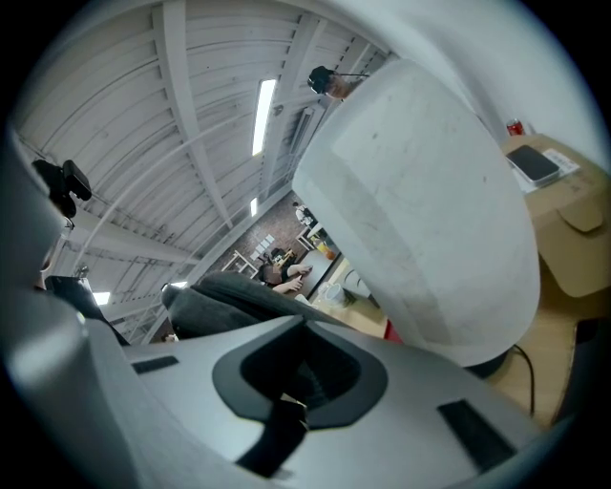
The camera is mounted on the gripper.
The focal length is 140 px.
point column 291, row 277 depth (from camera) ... 1.6 m.
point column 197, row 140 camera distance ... 1.3 m.
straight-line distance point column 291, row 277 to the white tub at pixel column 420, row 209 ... 1.6 m.
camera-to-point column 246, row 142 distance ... 2.4 m.
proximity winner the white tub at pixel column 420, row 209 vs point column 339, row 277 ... The white tub at pixel column 420, row 209.
